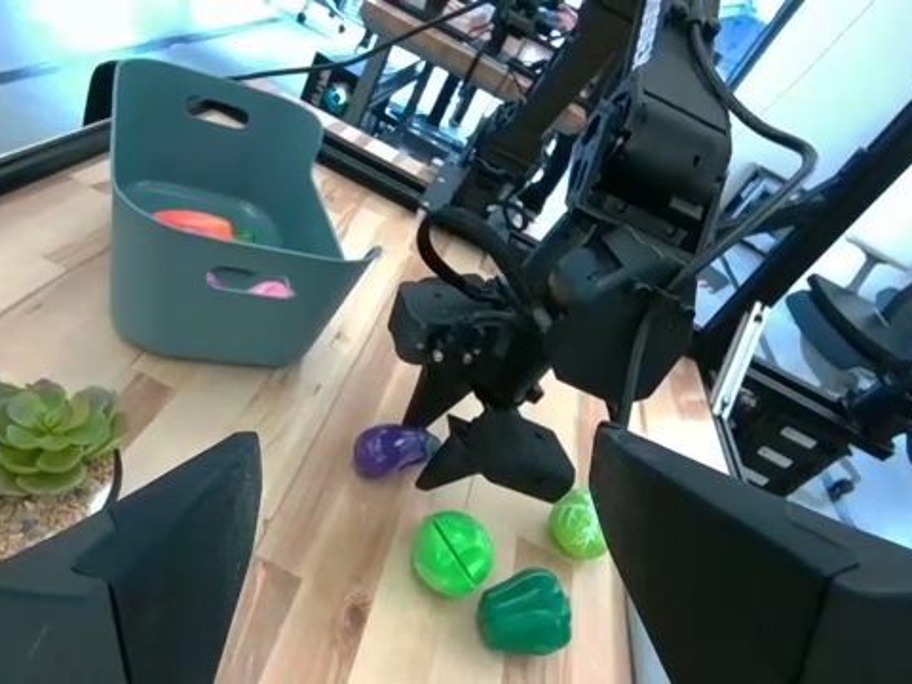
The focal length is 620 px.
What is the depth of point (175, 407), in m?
0.419
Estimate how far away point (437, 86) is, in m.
3.334
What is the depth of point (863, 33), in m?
3.128
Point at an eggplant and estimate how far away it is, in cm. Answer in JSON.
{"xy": [390, 451], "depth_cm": 42.9}
